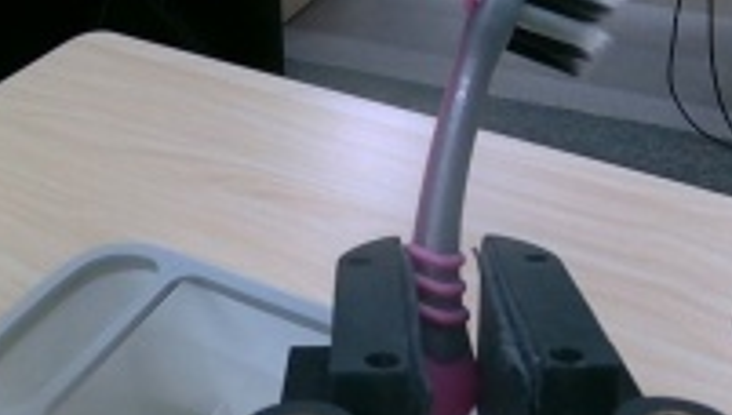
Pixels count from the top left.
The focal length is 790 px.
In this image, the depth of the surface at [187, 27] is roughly 60.0 in.
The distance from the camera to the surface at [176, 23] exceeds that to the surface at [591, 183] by 42.2 in.
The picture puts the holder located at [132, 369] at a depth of 10.2 in.
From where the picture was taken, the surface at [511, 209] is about 17.4 in away.
